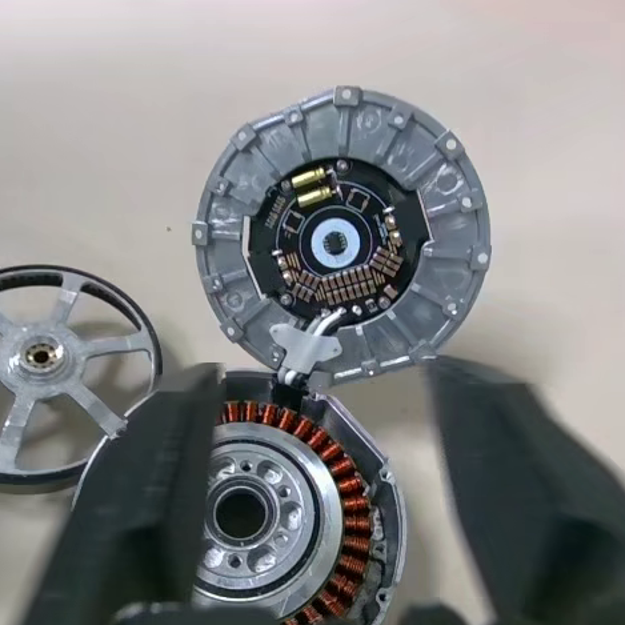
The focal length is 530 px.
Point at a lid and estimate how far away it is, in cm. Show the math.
Position in the image: (341, 240)
Opposite edges: (205, 291), (480, 185)
Apparent size = sqrt((480 - 205)^2 + (291 - 185)^2) = 295 px
Actual size: about 9.1 cm
Depth = focal length * actual size / apparent size = 530 * 9.1 / 295 = 16.3 cm
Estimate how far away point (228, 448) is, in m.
0.166
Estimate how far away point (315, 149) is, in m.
0.161
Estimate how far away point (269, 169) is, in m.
0.164
